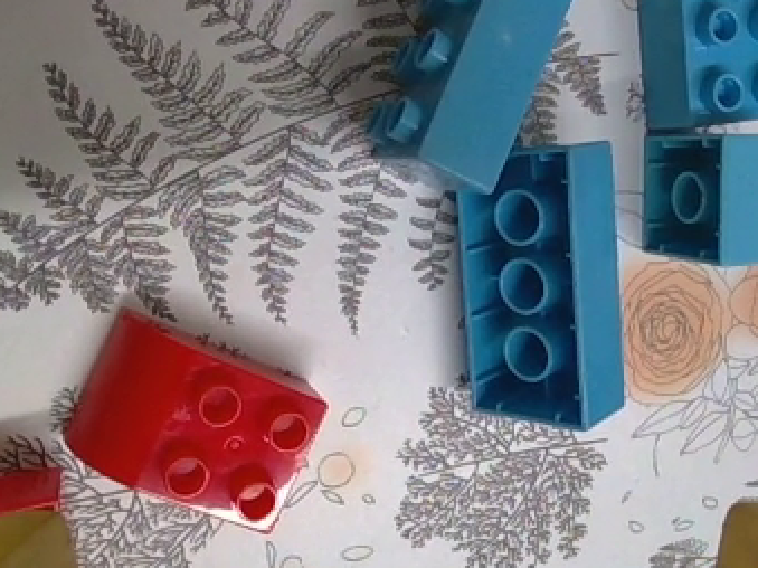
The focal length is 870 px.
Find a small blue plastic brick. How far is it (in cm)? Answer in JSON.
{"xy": [539, 238], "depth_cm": 19.7}
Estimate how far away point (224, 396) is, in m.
0.183
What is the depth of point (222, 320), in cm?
20.2
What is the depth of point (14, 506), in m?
0.172
